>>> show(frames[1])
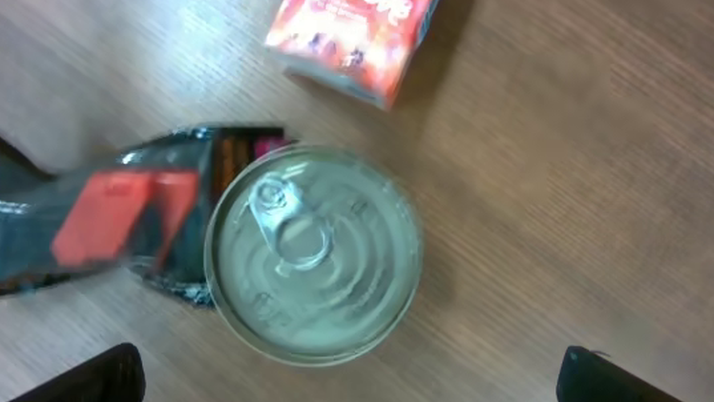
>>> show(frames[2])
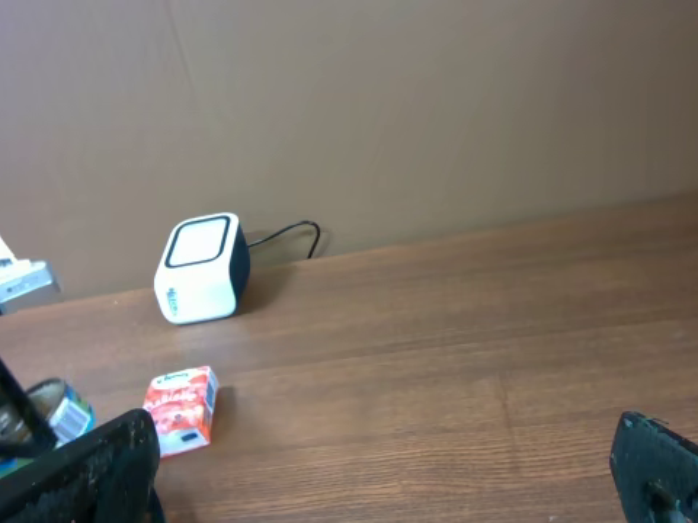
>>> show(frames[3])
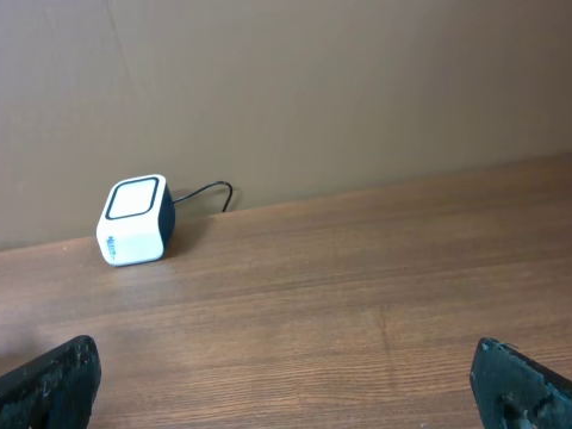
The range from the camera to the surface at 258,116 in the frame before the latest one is 592 millimeters.
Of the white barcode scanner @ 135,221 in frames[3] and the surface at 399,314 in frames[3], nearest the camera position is the surface at 399,314 in frames[3].
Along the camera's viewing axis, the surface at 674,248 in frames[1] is 172 millimeters out.
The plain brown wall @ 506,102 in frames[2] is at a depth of 559 millimeters.
